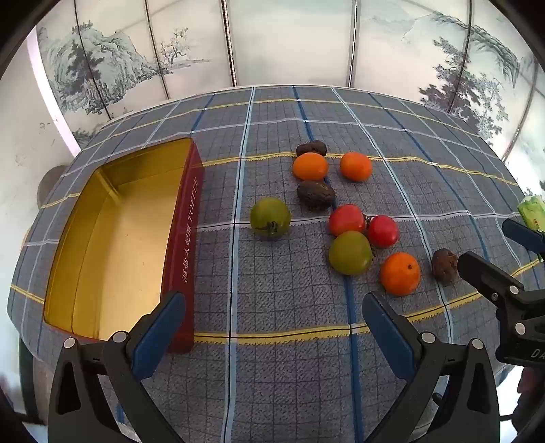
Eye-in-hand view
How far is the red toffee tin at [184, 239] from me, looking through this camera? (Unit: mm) About 168 millimetres from the camera.
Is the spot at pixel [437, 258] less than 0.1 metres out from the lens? no
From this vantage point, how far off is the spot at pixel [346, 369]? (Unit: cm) Estimated at 12.4 centimetres.
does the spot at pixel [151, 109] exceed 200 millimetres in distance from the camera yes
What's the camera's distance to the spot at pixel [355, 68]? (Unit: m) I'd say 0.623 metres.
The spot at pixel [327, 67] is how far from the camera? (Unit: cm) Depth: 64.6 centimetres.
